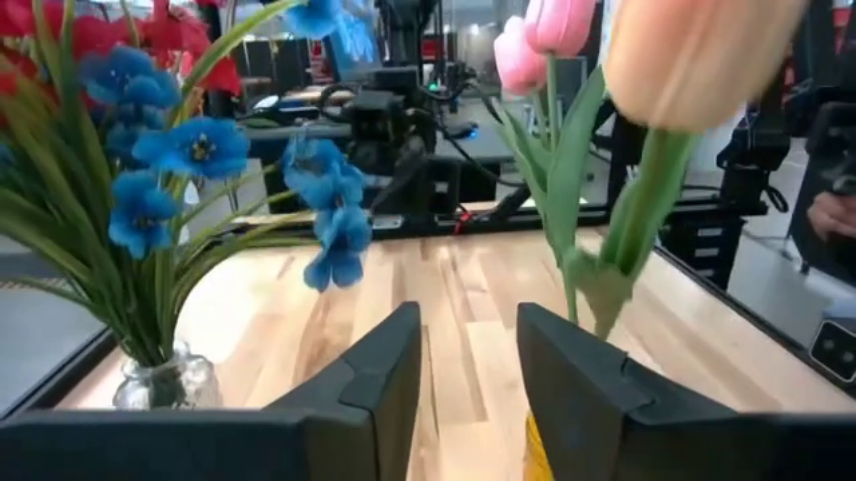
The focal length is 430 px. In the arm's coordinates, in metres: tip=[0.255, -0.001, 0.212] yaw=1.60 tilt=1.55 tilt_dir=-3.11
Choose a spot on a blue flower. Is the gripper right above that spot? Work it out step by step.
Blue flower: pixel (147, 207)
Where the gripper would land: below the image
Error right in the image: about -0.120 m
Error up in the image: about 0.066 m
Image right, in the arm's axes = (cos(yaw), sin(yaw)) = (cos(1.60), sin(1.60)) = (-0.029, 1.000)
Image up, in the arm's axes = (-sin(yaw), cos(yaw)) = (-1.000, -0.029)
Move = error right * image right + error up * image up = -0.120 * (-0.029, 1.000) + 0.066 * (-1.000, -0.029) = (-0.063, -0.122) m
Target = tip + move = (0.255, -0.001) + (-0.063, -0.122) = (0.192, -0.123) m
Distance to move = sqrt((-0.063)^2 + (-0.122)^2) = 0.137 m
Lined up (within 0.02 m)? 0.137 >= 0.02, so no
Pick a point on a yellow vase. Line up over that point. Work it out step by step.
Yellow vase: pixel (532, 458)
Where the gripper would land: below the image
Error right in the image: about 0.043 m
Error up in the image: about 0.103 m
Image right, in the arm's axes = (cos(yaw), sin(yaw)) = (cos(1.60), sin(1.60)) = (-0.029, 1.000)
Image up, in the arm's axes = (-sin(yaw), cos(yaw)) = (-1.000, -0.029)
Move = error right * image right + error up * image up = 0.043 * (-0.029, 1.000) + 0.103 * (-1.000, -0.029) = (-0.104, 0.040) m
Target = tip + move = (0.255, -0.001) + (-0.104, 0.040) = (0.151, 0.039) m
Distance to move = sqrt((-0.104)^2 + 0.040^2) = 0.111 m
Lined up before the move (within 0.02 m)? 0.111 >= 0.02, so no
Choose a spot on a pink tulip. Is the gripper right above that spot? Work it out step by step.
Pink tulip: pixel (557, 27)
Where the gripper would land: below the image
Error right in the image: about 0.056 m
Error up in the image: about 0.146 m
Image right, in the arm's axes = (cos(yaw), sin(yaw)) = (cos(1.60), sin(1.60)) = (-0.029, 1.000)
Image up, in the arm's axes = (-sin(yaw), cos(yaw)) = (-1.000, -0.029)
Move = error right * image right + error up * image up = 0.056 * (-0.029, 1.000) + 0.146 * (-1.000, -0.029) = (-0.148, 0.052) m
Target = tip + move = (0.255, -0.001) + (-0.148, 0.052) = (0.107, 0.051) m
Distance to move = sqrt((-0.148)^2 + 0.052^2) = 0.157 m
Lined up (within 0.02 m)? 0.157 >= 0.02, so no
